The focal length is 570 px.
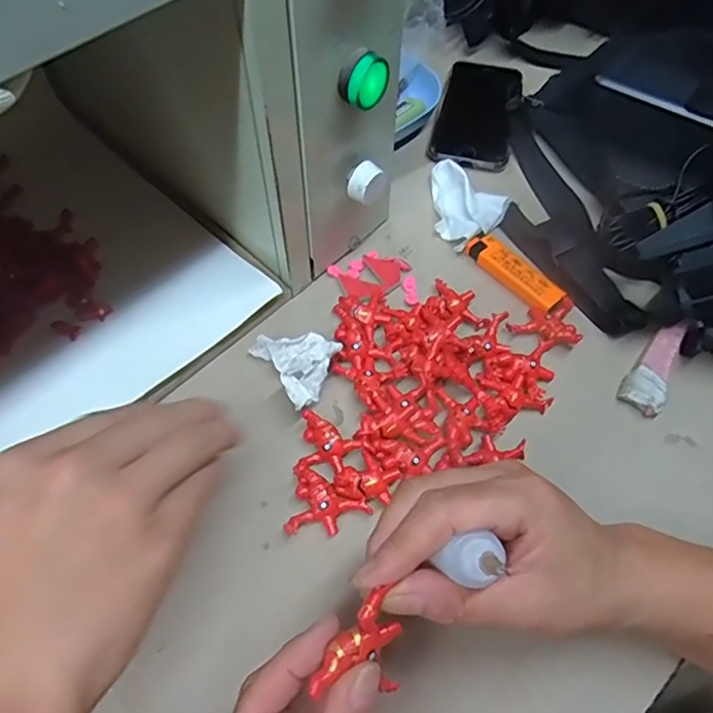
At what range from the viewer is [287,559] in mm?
323

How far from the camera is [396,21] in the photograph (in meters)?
0.329

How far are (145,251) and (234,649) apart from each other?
11.03 inches

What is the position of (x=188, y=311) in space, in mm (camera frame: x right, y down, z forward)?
(-115, -31, 389)

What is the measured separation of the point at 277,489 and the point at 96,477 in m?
0.140

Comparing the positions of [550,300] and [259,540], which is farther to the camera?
[550,300]

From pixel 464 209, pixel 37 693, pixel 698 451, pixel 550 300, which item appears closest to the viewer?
pixel 37 693

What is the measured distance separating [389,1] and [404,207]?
203 millimetres

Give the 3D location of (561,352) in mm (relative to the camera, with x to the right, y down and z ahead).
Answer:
(140, -3, 395)

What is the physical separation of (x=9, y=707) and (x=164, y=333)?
246 millimetres

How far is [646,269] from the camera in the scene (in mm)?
396

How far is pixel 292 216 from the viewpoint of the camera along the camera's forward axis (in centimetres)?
35.6

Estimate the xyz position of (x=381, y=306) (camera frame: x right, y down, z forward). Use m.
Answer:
(0.017, -0.035, 0.405)

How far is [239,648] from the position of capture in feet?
0.965

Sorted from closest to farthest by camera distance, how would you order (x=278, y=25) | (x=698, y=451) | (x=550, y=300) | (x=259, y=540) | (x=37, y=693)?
(x=37, y=693) < (x=278, y=25) < (x=259, y=540) < (x=698, y=451) < (x=550, y=300)

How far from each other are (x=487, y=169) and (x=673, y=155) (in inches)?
5.94

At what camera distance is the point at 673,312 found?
38.4 cm

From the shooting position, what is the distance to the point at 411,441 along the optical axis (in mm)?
351

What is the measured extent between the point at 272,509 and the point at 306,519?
24 millimetres

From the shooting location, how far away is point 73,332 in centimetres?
37.9

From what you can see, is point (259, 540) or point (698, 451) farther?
point (698, 451)

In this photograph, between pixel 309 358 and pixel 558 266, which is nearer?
pixel 309 358

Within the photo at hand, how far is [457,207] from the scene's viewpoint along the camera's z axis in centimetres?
45.0
